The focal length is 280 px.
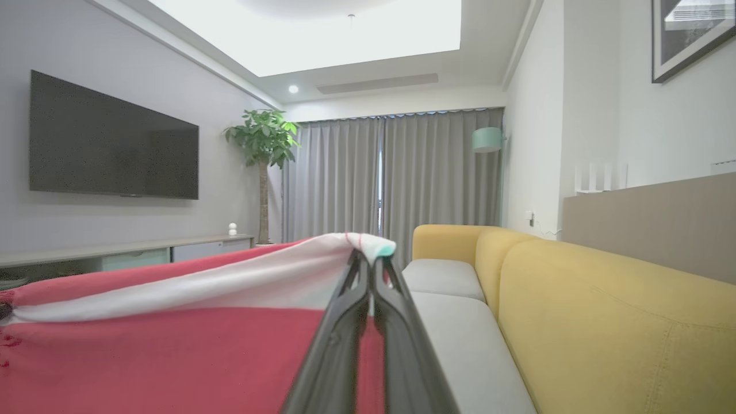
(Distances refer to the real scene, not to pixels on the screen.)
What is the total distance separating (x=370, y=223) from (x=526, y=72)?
2.318 m

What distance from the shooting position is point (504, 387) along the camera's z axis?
69.6 centimetres

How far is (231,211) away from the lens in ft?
10.622

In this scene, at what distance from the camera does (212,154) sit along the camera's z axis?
2960 mm

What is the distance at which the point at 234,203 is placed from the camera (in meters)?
3.286

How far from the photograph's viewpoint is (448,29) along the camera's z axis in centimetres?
239.7

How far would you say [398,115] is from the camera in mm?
3655

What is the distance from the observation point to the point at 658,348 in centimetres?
36.6

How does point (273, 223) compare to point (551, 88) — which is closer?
point (551, 88)

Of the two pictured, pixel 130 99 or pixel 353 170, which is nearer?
pixel 130 99

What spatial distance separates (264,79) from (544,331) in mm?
3776

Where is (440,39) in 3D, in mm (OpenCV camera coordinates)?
(661, -1742, 2560)

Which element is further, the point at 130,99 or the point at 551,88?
the point at 130,99

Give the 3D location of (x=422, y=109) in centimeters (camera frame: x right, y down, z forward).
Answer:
(68.0, -150.9, 353.6)

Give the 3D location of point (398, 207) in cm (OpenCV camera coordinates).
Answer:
(38.7, -28.9, 369.8)

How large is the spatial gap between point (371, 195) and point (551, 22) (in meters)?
2.512

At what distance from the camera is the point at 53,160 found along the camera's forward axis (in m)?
1.665

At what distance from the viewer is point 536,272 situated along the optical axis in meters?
0.891

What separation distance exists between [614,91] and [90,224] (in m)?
3.382

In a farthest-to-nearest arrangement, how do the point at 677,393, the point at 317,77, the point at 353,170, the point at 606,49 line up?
the point at 353,170, the point at 317,77, the point at 606,49, the point at 677,393

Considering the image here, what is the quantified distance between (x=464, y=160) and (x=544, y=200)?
71.45 inches

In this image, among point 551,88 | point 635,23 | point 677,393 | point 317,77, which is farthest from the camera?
point 317,77

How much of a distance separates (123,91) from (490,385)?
3004 mm
